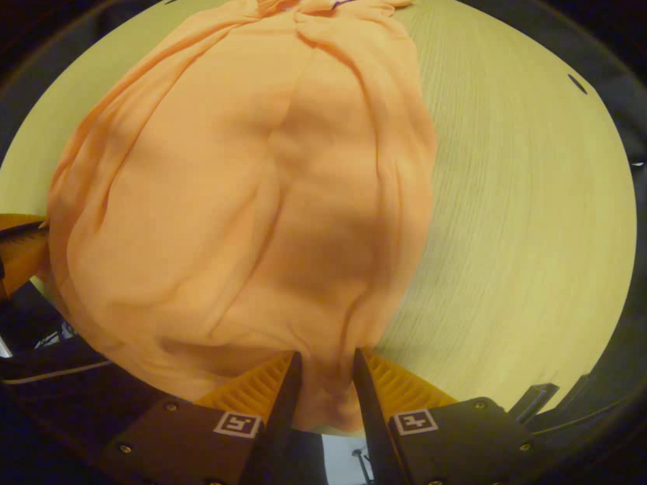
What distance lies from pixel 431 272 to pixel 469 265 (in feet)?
0.088

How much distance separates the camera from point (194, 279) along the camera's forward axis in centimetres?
12.1

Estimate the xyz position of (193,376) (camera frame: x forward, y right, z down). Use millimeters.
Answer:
(122, -85, 99)

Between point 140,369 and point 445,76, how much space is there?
13.36 inches

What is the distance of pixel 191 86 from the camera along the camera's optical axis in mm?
120

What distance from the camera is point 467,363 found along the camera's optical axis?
0.124 m

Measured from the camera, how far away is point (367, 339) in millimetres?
125

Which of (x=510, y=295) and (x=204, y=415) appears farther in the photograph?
(x=510, y=295)

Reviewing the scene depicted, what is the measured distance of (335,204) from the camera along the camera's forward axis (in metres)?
0.121

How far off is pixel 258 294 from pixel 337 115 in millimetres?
121

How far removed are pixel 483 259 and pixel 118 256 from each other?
8.82 inches

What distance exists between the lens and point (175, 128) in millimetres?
118

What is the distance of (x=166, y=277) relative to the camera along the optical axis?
0.119m

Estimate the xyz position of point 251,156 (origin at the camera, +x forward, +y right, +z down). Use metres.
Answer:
(0.123, -0.039, -0.053)

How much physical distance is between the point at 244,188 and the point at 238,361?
111 mm

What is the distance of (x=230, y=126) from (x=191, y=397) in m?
0.200

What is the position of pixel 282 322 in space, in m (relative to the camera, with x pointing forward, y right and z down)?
(0.125, -0.022, 0.049)

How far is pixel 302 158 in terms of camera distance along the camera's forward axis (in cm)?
12.3

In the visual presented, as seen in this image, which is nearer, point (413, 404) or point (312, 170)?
point (413, 404)

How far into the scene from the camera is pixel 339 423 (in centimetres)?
12.5

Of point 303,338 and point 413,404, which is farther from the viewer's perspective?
point 303,338
